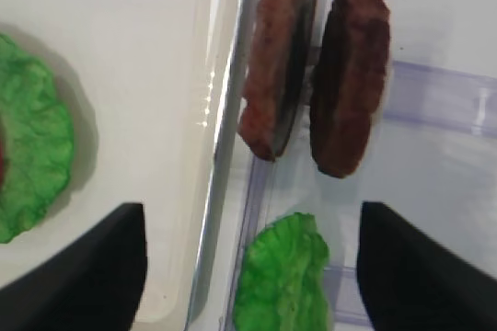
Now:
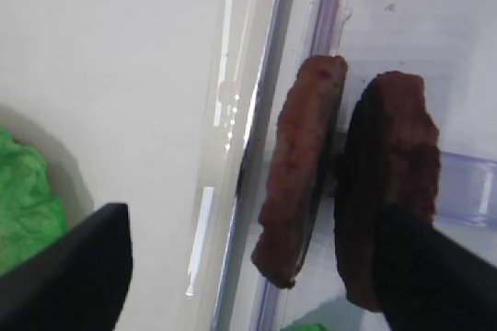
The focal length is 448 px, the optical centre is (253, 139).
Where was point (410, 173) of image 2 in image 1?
[365, 42]
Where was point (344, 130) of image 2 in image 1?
[319, 44]
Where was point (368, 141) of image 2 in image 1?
[335, 34]
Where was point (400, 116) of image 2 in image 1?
[359, 0]
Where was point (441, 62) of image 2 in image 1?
out of view
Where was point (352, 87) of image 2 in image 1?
[326, 6]
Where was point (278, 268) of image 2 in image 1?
[259, 134]
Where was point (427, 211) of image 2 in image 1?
[379, 74]
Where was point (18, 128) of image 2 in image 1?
[24, 45]
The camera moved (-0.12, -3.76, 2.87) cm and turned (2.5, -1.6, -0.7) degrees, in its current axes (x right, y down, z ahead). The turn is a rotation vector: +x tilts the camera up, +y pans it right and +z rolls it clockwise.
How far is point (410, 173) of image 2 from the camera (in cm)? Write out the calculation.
In image 1: (365, 42)
Lens distortion: small
Corrected for the turn = (365, 42) rotated by (-2.5, 1.6, 0.7) degrees = (378, 63)
Parallax in y = 63 − 173 = -110 px
Pixels from centre = 63 − 139 = -76 px
Depth = (focal length × move down − pixels from centre × move ahead) ÷ parallax = (448 × (-3.76) − (-76) × 2.87) ÷ (-110) = (-1684.48 − (-218.12)) ÷ (-110) = -1466.36 ÷ (-110) = 13.3 cm
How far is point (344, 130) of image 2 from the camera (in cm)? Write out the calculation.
In image 1: (319, 44)
Lens distortion: small
Corrected for the turn = (319, 44) rotated by (-2.5, 1.6, 0.7) degrees = (332, 65)
Parallax in y = 65 − 130 = -65 px
Pixels from centre = 65 − 139 = -74 px
Depth = (focal length × move down − pixels from centre × move ahead) ÷ parallax = (448 × (-3.76) − (-74) × 2.87) ÷ (-65) = (-1684.48 − (-212.38)) ÷ (-65) = -1472.1 ÷ (-65) = 22.6 cm
